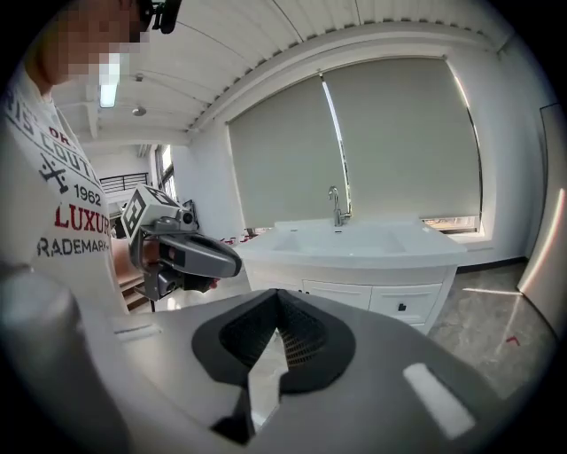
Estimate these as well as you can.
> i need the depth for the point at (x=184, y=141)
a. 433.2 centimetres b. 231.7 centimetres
b.
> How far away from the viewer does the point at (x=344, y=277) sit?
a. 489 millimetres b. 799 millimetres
a.
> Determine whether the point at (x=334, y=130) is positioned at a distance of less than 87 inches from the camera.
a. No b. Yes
b.
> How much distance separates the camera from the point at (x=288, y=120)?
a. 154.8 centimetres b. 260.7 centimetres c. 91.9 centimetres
a.
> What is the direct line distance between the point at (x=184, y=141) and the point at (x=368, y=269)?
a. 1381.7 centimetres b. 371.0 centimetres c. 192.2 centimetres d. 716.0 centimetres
b.
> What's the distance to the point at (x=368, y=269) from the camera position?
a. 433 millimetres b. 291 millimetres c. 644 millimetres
a.
